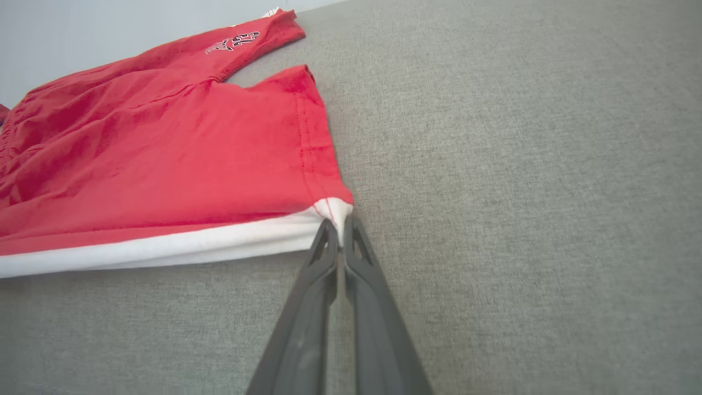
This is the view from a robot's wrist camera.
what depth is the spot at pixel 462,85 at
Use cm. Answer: It's roughly 18.2 centimetres from the lens.
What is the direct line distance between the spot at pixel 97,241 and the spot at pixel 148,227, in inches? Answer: I'd say 1.1 inches.
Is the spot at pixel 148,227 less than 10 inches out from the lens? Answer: Yep.
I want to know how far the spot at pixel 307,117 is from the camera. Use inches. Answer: About 7.4 inches from the camera.
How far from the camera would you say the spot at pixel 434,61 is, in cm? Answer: 20.6 centimetres from the camera.
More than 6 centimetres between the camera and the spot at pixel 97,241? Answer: Yep.
